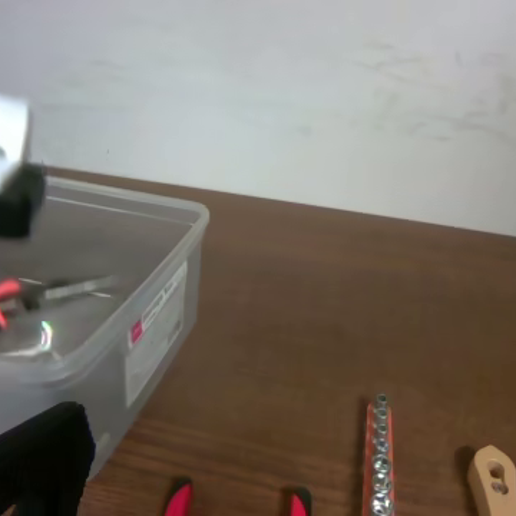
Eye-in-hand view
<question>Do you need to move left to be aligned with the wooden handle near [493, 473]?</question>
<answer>no</answer>
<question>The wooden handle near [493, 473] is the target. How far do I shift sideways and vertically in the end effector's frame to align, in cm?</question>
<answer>Move the gripper 10.9 centimetres right and 16.6 centimetres down.</answer>
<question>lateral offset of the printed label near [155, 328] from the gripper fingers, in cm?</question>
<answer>From here, 9.5 centimetres left.</answer>
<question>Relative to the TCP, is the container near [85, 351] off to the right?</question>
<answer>no</answer>
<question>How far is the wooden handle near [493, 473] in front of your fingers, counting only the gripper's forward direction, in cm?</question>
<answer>About 13.0 centimetres along the axis.</answer>
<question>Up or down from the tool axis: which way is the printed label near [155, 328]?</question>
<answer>For pointing at the printed label near [155, 328], the required vertical shift in gripper coordinates is down.</answer>
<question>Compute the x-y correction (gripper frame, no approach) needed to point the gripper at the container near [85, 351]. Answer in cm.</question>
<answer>The sideways and vertical offset from the gripper's axis to the container near [85, 351] is 10.2 centimetres left and 5.4 centimetres down.</answer>
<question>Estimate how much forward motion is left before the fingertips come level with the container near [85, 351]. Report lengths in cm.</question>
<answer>I'd say 9.8 centimetres.</answer>
